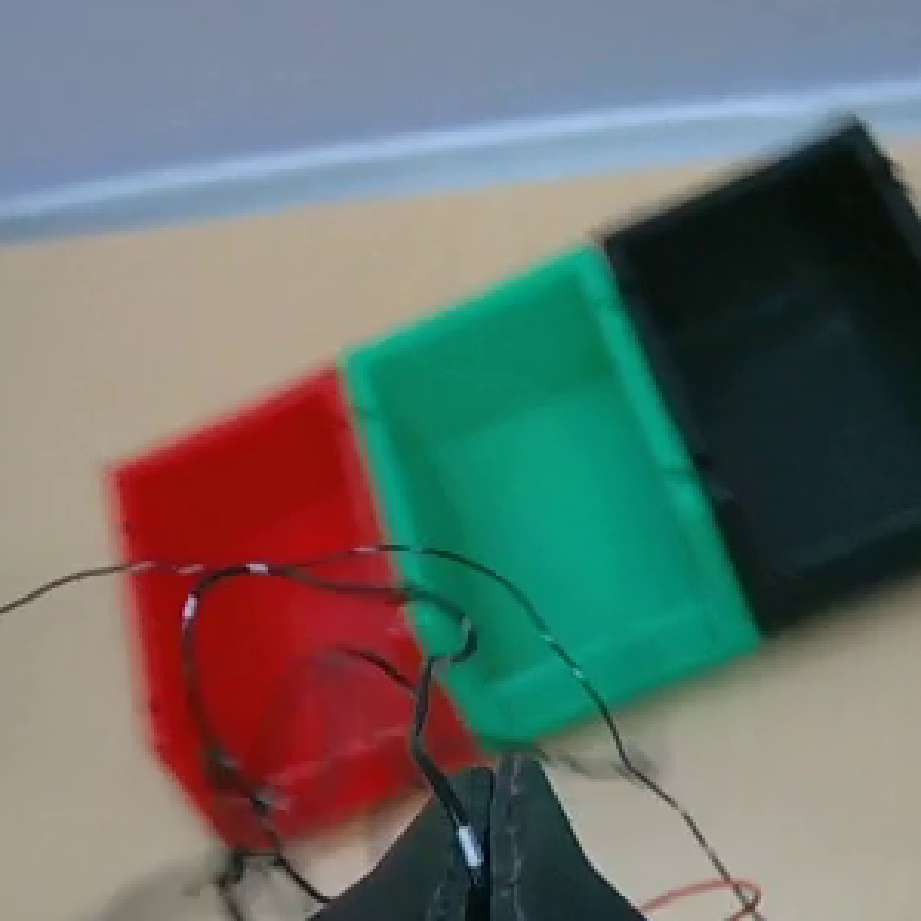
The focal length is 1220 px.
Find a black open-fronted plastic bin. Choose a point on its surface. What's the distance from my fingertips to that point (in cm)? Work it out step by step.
Where the fingertips would meet: at (496, 791), depth ≈ 14.9 cm
Black open-fronted plastic bin: at (836, 380), depth ≈ 52.6 cm
Ahead = object depth - fingertip depth = 52.6 - 14.9 = 37.7 cm
Right of the fingertips ≈ 13.4 cm
Down from the fingertips ≈ -12.9 cm
Total distance = √(ahead² + right² + down²) = √(37.7² + 13.4² + (-12.9)²) = 42.0 cm
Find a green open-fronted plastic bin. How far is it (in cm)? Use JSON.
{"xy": [522, 448], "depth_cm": 56.1}
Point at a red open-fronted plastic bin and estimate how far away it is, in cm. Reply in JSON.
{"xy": [269, 485], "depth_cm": 57.5}
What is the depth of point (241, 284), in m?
0.655
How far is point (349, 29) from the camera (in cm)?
61.0
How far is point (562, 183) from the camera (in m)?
0.615
